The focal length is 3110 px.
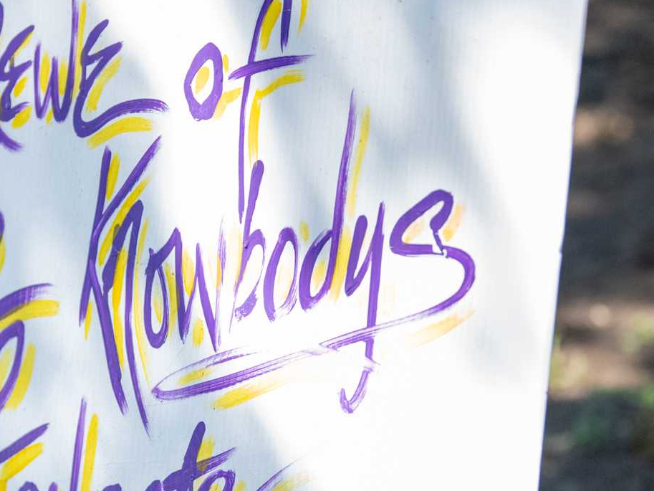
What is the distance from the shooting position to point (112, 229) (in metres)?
4.00

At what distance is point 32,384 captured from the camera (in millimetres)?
4151

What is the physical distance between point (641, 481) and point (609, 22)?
12.3ft

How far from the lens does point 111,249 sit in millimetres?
4009

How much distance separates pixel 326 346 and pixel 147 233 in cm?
32

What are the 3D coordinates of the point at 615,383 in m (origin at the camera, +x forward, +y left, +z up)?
(7.26, -0.67, -0.32)

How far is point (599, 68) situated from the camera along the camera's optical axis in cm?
977

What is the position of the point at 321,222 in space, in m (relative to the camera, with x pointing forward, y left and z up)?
(3.76, 0.01, 0.03)

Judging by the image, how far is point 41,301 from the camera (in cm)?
411

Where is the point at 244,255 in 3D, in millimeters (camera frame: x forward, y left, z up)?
(3852, 102, -12)

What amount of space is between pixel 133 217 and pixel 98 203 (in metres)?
0.07

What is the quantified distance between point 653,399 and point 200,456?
10.7 feet

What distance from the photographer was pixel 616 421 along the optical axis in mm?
6998

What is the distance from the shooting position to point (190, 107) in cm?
388

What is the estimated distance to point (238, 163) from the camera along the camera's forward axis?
12.6 ft

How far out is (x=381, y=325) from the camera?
370 centimetres

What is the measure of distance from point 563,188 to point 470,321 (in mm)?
232
